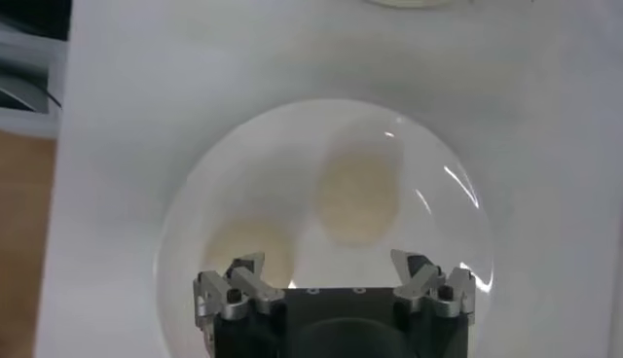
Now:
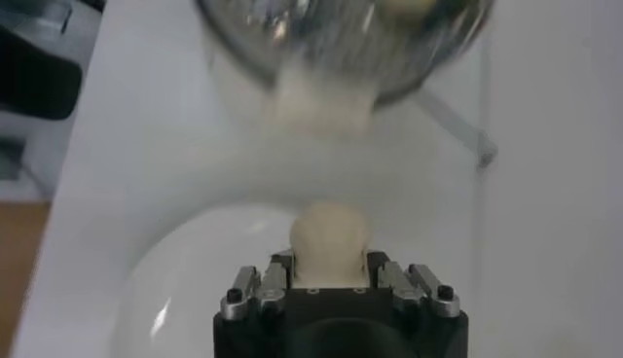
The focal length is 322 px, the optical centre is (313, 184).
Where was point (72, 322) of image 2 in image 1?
[99, 273]
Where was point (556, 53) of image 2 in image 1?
out of view
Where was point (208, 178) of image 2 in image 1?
[261, 89]
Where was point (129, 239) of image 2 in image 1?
[162, 170]
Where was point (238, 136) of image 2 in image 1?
[298, 31]
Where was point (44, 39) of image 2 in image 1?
out of view
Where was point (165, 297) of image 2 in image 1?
[211, 244]
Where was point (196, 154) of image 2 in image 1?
[243, 55]
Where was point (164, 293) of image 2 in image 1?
[210, 240]
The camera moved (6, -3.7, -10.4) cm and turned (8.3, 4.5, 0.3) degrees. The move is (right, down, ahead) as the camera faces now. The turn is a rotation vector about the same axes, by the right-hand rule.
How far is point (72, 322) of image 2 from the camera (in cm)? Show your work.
Same point in image 1: (99, 273)
Lens distortion: small
Without the rotation = (99, 273) rotated by (-8.3, -4.5, -0.3) degrees = (48, 334)
Shift in x = 48 - 72 = -24 px
Pixels from centre = 48 - 313 = -265 px
Depth = (focal length * move right - pixels from centre * move ahead) / shift = (322 * 6 - (-265) * (-10.4)) / (-24) = (1932 - 2756) / (-24) = -824 / (-24) = 34.3 cm
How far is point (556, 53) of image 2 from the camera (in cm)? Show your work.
Same point in image 1: out of view, so can't triangulate
Depth by eye ≈ 54.9 cm
